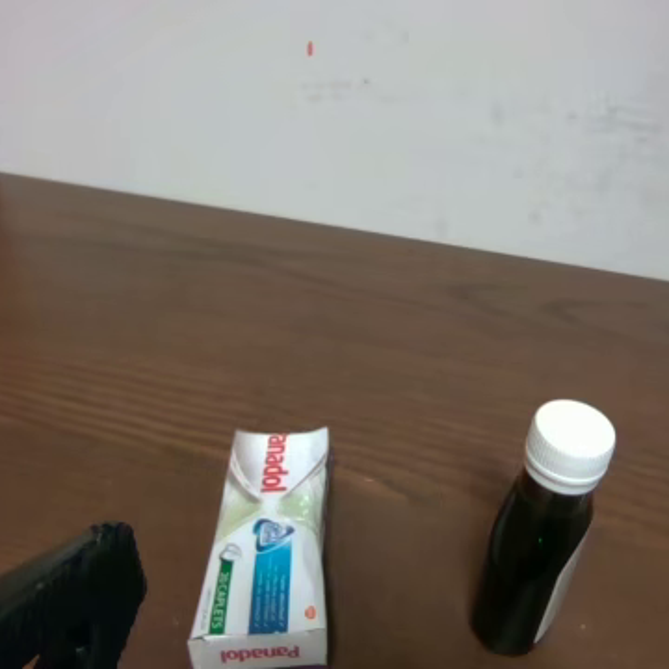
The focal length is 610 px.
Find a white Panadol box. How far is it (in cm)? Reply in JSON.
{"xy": [262, 604], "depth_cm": 23.3}
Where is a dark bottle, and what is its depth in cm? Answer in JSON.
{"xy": [543, 523], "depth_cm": 22.1}
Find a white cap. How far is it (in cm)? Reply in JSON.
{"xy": [571, 433], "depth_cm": 21.3}
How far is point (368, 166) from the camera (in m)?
0.615
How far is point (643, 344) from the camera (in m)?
0.505
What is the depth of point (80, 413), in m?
0.362
